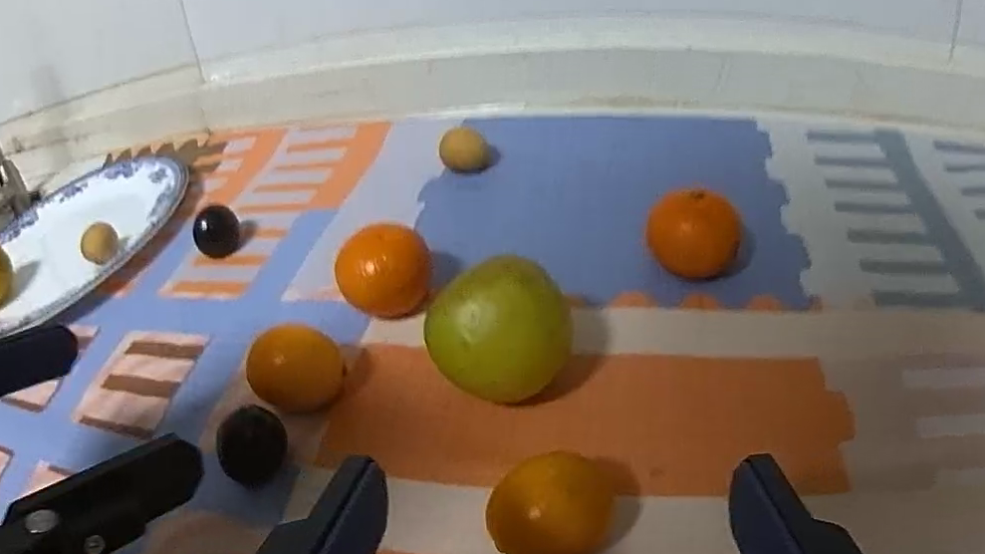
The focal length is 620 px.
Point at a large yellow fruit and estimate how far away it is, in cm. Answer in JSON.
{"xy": [496, 332], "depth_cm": 18.9}
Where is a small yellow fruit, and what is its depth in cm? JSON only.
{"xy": [462, 147], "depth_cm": 33.4}
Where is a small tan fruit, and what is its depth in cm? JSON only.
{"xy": [98, 242], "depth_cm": 29.7}
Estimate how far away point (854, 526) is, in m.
0.164
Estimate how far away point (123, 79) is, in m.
0.436
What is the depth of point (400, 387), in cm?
22.4
